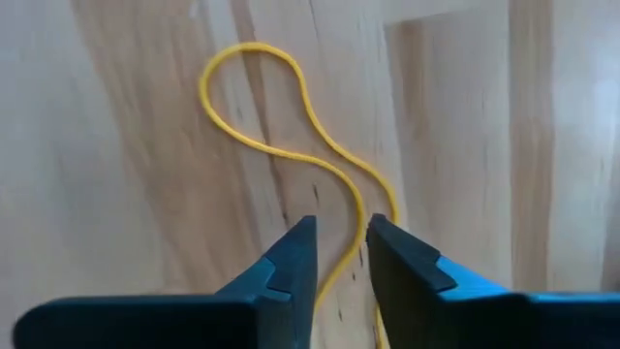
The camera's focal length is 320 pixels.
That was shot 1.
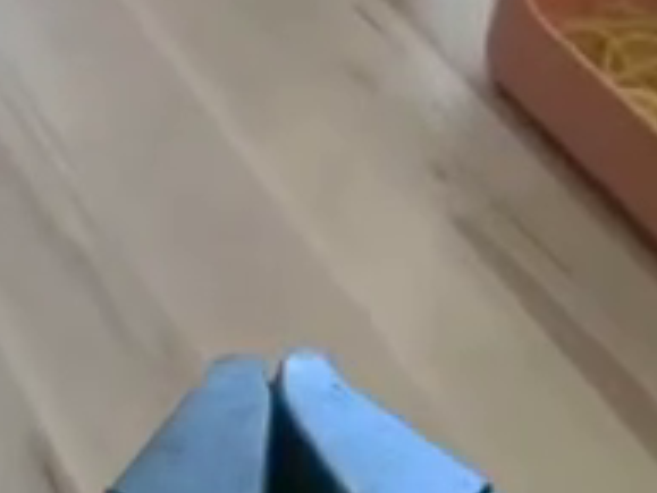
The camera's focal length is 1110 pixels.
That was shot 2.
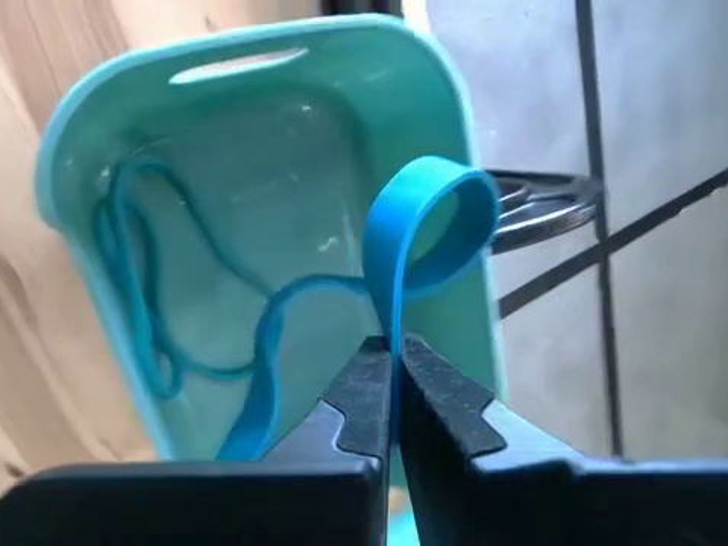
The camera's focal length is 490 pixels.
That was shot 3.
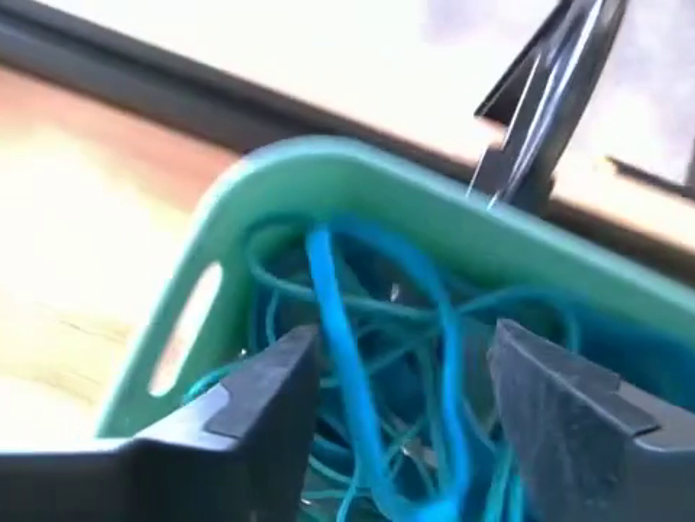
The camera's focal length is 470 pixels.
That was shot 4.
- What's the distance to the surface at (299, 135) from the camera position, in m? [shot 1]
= 0.106
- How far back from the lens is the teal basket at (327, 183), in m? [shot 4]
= 0.118
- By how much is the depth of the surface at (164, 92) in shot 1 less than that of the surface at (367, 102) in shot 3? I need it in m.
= 0.061
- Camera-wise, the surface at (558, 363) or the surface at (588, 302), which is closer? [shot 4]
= surface at (558, 363)
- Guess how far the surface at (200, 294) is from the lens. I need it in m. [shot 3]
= 0.163
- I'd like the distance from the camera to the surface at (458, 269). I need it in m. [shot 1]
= 0.067
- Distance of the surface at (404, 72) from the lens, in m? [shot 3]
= 0.134
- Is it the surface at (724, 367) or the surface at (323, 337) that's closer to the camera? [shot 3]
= surface at (323, 337)
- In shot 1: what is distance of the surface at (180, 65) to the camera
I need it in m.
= 0.096
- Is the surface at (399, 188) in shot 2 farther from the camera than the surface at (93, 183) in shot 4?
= Yes.
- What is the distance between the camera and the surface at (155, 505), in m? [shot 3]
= 0.034
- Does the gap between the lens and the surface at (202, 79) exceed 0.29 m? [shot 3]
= No.
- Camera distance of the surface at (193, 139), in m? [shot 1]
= 0.102
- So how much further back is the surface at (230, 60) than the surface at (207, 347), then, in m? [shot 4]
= 0.022
